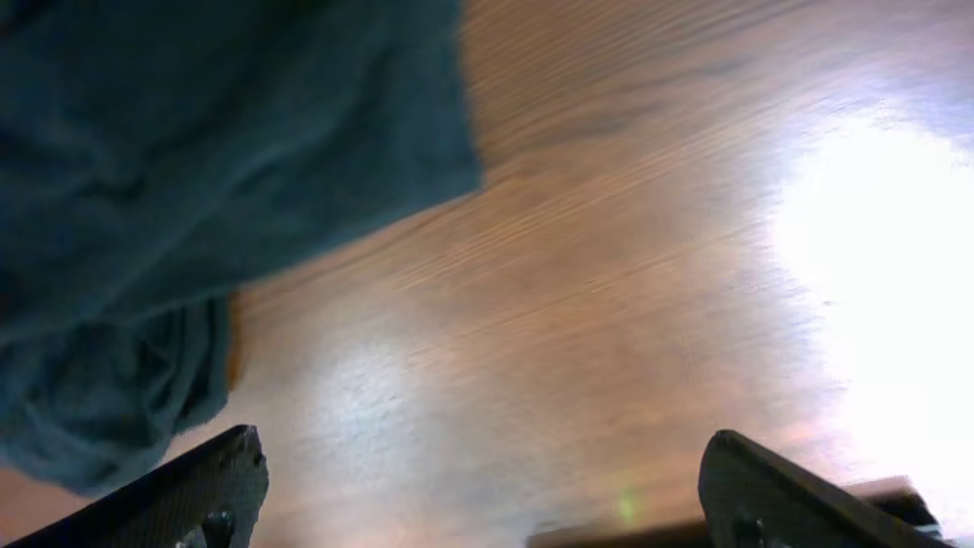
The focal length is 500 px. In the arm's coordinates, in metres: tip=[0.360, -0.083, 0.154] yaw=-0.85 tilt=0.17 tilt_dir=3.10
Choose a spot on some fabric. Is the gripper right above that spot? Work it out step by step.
Fabric: at (232, 130)
Spot straight below the gripper: (526, 164)
Gap right in the picture: about -0.145 m
Gap up in the picture: about 0.011 m
Picture right, in the arm's axes = (cos(yaw), sin(yaw)) = (cos(-0.85), sin(-0.85)) = (0.660, -0.751)
Picture up, in the arm's axes = (-sin(yaw), cos(yaw)) = (0.751, 0.660)
Move = gap right * picture right + gap up * picture up = -0.145 * (0.660, -0.751) + 0.011 * (0.751, 0.660) = (-0.087, 0.116) m
Target = tip + move = (0.360, -0.083) + (-0.087, 0.116) = (0.273, 0.033) m
Distance to move = sqrt((-0.087)^2 + 0.116^2) = 0.145 m
Lined up (within 0.02 m)? 0.145 >= 0.02, so no
